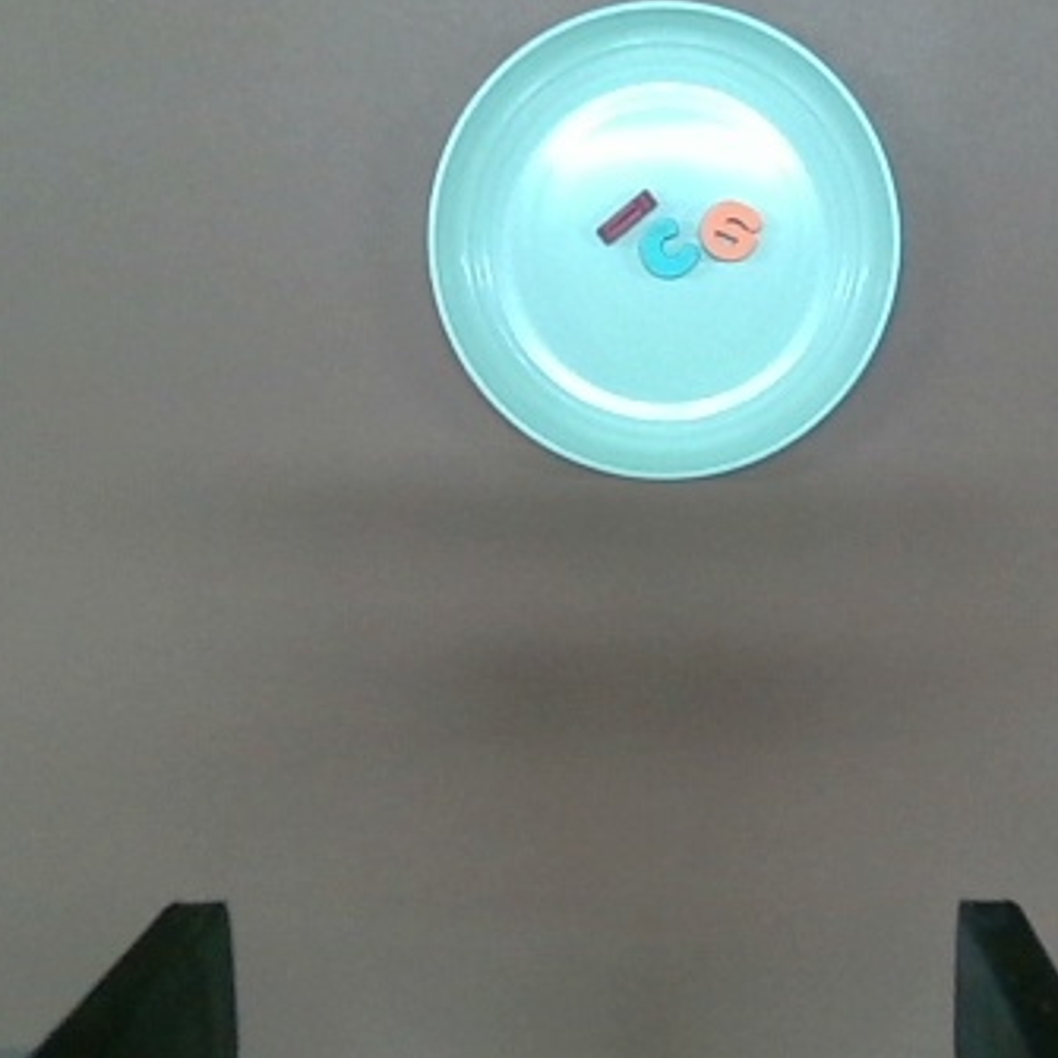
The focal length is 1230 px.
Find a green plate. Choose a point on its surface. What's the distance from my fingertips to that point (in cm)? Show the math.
Where the fingertips would meet: pixel (599, 927), depth ~ 16.4 cm
Green plate: pixel (642, 374), depth ~ 53.6 cm
Forward = object depth - fingertip depth = 53.6 - 16.4 = 37.2 cm
Right of the fingertips ~ -0.4 cm
Down from the fingertips ~ -10.2 cm
Total distance = sqrt(forward**2 + right**2 + down**2) = sqrt(37.2**2 + (-0.4)**2 + (-10.2)**2) = 38.6 cm
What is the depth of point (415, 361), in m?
0.541
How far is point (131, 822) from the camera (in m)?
0.579
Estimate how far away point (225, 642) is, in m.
0.564
